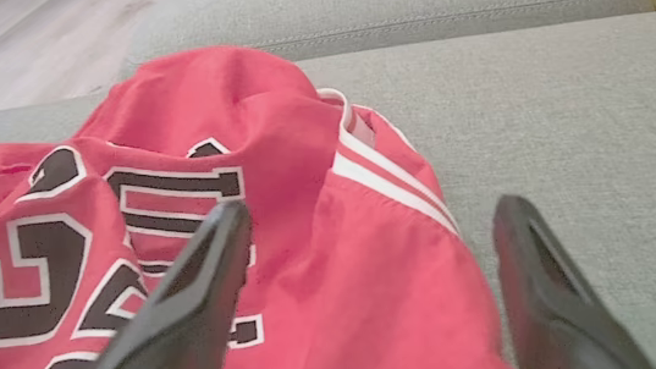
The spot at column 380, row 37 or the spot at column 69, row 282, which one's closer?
The spot at column 69, row 282.
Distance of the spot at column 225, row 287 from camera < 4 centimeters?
No.
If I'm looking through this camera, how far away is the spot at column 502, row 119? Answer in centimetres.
29.3 centimeters.
